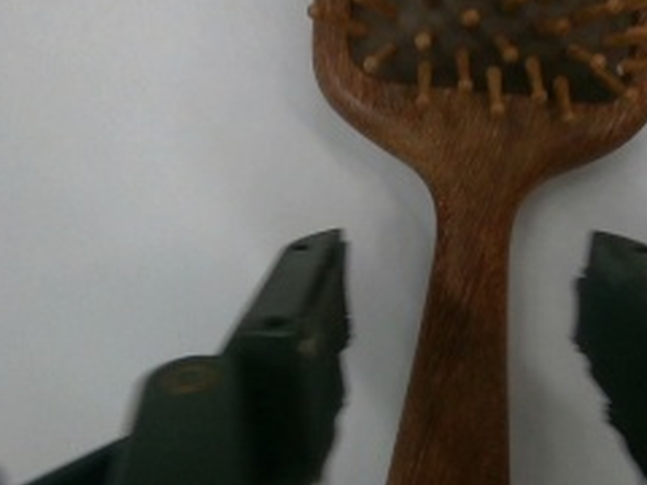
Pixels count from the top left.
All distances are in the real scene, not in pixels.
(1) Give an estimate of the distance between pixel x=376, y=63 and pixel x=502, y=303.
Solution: 59 millimeters
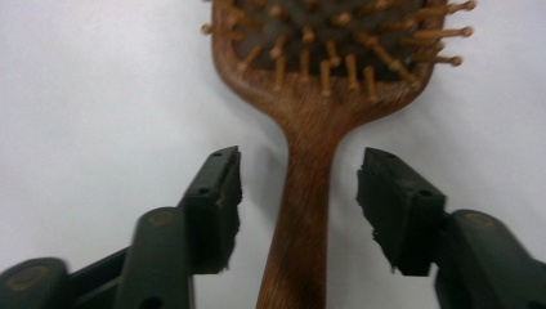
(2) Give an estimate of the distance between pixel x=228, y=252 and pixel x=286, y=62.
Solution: 56 millimeters
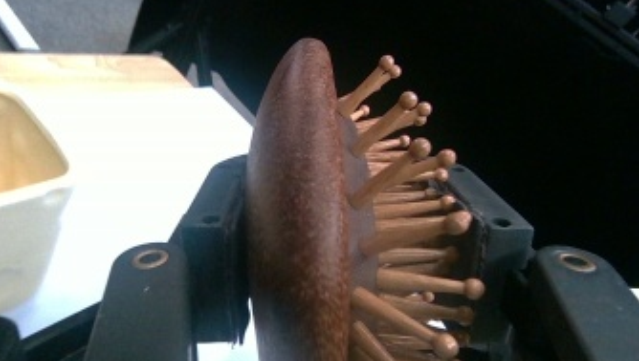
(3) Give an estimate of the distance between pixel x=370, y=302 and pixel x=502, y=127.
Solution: 1064 millimeters
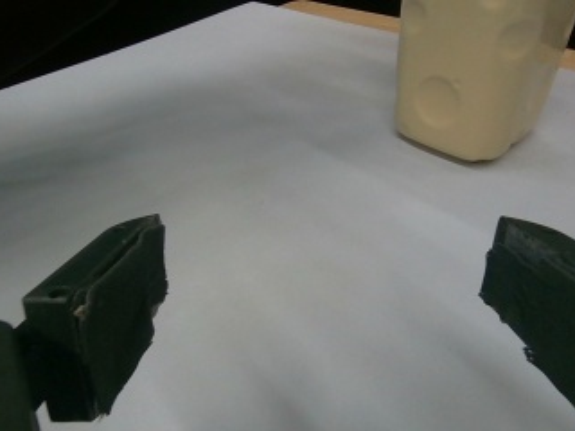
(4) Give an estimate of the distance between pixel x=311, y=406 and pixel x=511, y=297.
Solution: 106 millimeters
